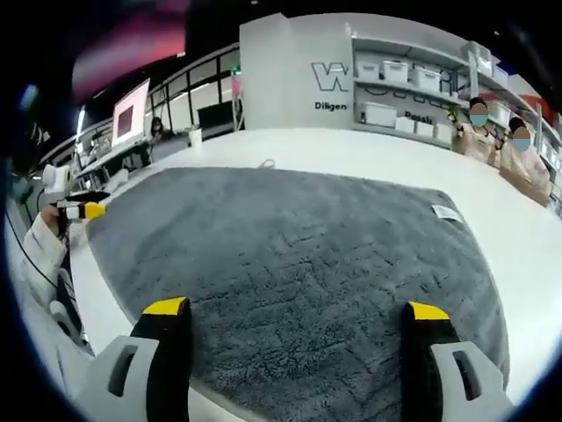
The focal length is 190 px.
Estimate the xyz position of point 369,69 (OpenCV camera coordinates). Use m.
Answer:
(0.889, -1.690, 1.459)

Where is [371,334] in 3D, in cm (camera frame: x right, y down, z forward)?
(5.1, 7.4, 9.4)

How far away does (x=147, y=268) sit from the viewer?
14.7cm

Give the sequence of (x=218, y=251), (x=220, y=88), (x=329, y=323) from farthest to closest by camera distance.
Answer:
(x=220, y=88) > (x=218, y=251) > (x=329, y=323)

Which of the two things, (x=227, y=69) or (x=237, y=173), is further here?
(x=227, y=69)

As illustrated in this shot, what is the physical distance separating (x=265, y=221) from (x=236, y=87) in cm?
289.3

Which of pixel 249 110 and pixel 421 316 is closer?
pixel 421 316

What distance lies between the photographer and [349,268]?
0.143 meters

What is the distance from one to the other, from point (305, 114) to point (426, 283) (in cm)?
283.4

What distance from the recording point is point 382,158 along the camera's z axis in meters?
0.421

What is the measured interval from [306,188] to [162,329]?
0.246m

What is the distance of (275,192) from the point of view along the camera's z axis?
268mm

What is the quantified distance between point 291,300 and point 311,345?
0.038 m

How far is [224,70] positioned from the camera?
2.737 m

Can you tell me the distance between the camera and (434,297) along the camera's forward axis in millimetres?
105

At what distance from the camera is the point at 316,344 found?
94 millimetres

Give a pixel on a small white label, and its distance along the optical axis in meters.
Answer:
(446,212), 0.197 meters

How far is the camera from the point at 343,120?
230.5cm
